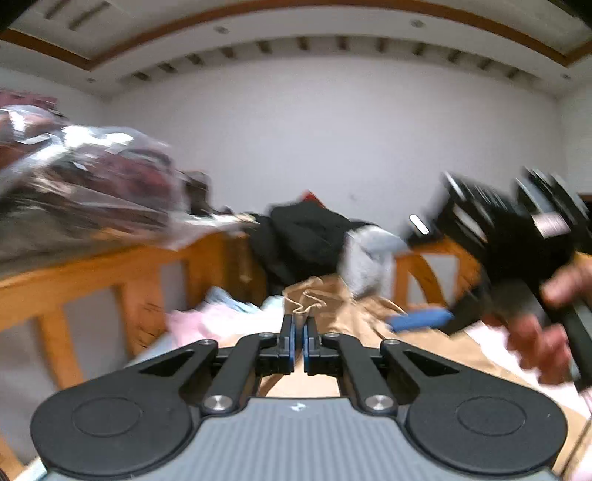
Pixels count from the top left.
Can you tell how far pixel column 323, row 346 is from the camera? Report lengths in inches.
roughly 4 in
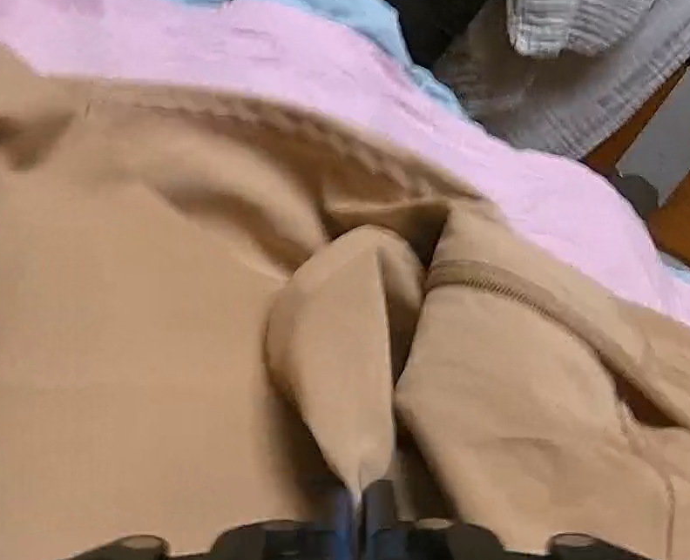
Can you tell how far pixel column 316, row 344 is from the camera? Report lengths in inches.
roughly 7 in
